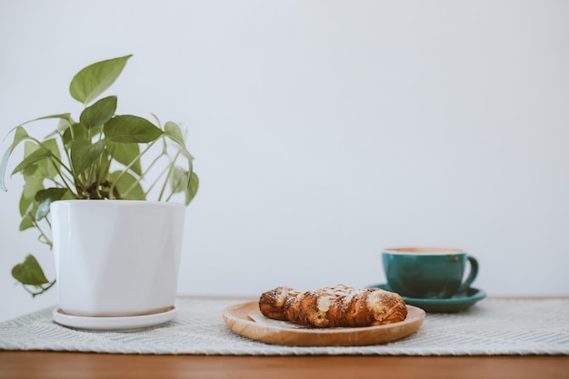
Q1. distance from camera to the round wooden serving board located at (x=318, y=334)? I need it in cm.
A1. 69.9 cm.

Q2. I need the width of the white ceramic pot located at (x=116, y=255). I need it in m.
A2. 0.135 m.

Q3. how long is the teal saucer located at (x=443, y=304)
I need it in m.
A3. 0.144 m.

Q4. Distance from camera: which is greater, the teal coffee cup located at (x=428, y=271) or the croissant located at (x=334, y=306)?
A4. The teal coffee cup.

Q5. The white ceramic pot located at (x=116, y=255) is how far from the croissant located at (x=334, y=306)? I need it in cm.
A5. 24.1 cm.

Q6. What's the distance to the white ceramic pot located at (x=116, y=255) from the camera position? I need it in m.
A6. 0.784 m.

